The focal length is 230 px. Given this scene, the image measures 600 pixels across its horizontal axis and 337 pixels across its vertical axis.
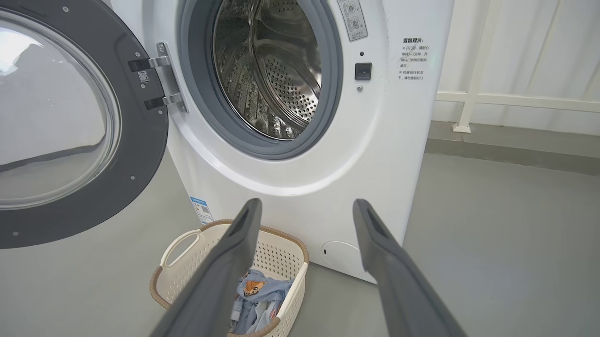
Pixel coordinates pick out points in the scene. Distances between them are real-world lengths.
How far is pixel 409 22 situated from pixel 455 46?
84.6 centimetres

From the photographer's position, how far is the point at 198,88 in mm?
456

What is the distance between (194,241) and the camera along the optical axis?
52.8 centimetres

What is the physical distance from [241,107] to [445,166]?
800mm

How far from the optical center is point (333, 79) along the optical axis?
32.7 centimetres

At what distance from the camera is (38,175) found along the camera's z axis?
0.366 meters

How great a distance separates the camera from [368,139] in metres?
0.338

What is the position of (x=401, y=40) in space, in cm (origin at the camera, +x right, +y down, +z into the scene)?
(11.7, -14.4, 25.7)

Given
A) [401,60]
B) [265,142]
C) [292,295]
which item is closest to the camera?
[401,60]

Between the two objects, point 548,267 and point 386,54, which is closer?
point 386,54

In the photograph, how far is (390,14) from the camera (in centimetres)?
25.0

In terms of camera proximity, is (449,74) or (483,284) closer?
(483,284)

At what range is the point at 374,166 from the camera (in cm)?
35.0

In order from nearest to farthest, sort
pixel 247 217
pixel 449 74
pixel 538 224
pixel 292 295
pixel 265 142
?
pixel 247 217, pixel 292 295, pixel 265 142, pixel 538 224, pixel 449 74

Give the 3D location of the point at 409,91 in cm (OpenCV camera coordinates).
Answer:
(13.5, -9.3, 27.9)

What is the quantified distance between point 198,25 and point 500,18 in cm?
99.3

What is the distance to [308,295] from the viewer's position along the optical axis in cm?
50.7

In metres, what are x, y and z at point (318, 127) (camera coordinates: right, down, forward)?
(0.034, -0.067, 0.377)

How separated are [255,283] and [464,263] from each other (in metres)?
0.485

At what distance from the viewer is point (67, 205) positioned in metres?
0.398

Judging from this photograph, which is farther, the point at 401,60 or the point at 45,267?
the point at 45,267

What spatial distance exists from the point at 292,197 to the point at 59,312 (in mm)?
625

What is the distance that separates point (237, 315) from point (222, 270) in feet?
1.470
